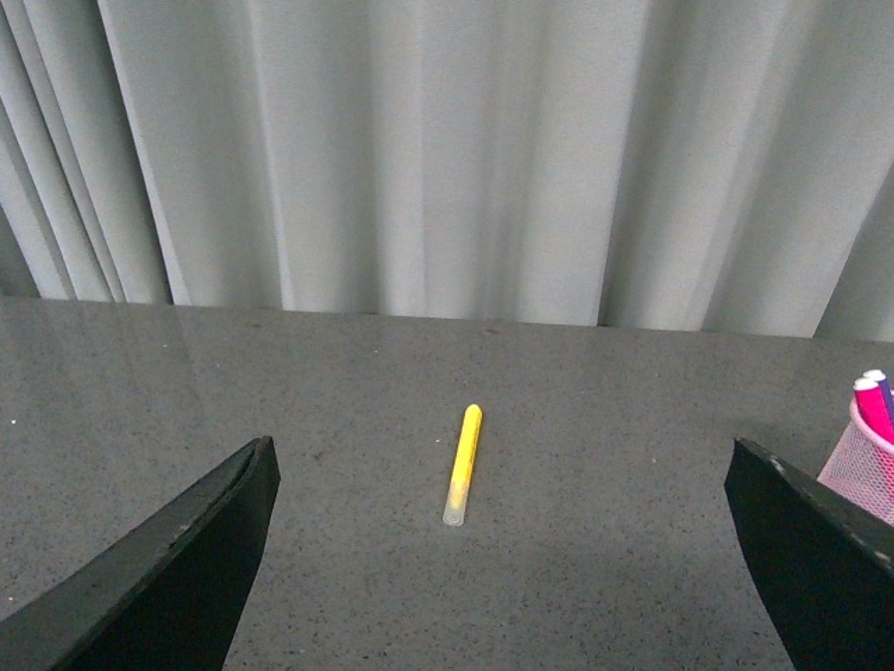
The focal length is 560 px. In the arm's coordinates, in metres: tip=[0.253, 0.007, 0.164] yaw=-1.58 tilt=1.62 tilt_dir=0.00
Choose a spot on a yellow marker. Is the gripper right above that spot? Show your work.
Yellow marker: pixel (454, 510)
Where the gripper would land: below the image
Offset right in the image ≈ 0.004 m
Offset up in the image ≈ 0.239 m
Image right, in the arm's axes = (cos(yaw), sin(yaw)) = (cos(-1.58), sin(-1.58)) = (-0.009, -1.000)
Image up, in the arm's axes = (-sin(yaw), cos(yaw)) = (1.000, -0.009)
Move = offset right · image right + offset up · image up = 0.004 · (-0.009, -1.000) + 0.239 · (1.000, -0.009) = (0.239, -0.006) m
Target = tip + move = (0.253, 0.007) + (0.239, -0.006) = (0.492, 0.001) m
Distance to move = √(0.239² + (-0.006)²) = 0.239 m
Lined up (within 0.02 m)? 0.239 ≥ 0.02, so no
